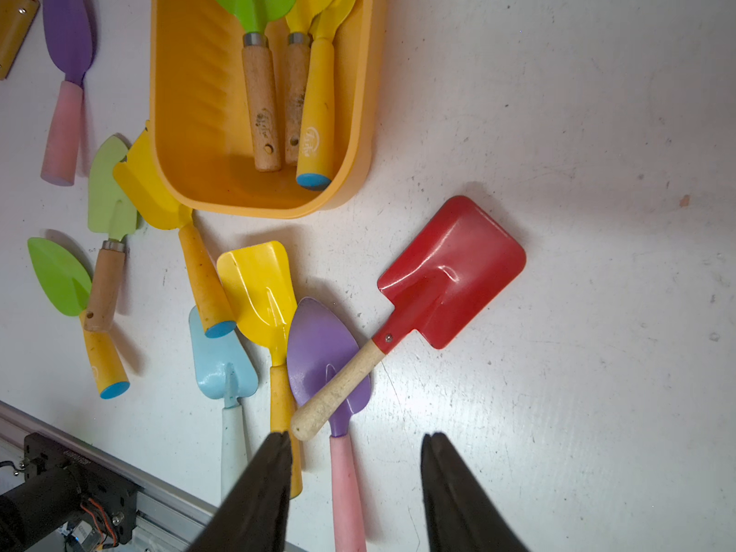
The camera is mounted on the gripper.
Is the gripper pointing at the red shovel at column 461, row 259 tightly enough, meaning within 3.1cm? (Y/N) N.
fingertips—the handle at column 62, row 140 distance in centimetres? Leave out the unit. 42.5
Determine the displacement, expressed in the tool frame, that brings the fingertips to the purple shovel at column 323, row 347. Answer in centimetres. left 3.5, then down 7.9, then forward 14.4
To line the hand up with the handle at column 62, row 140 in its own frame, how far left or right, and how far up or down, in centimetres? left 31.4, then up 6.2
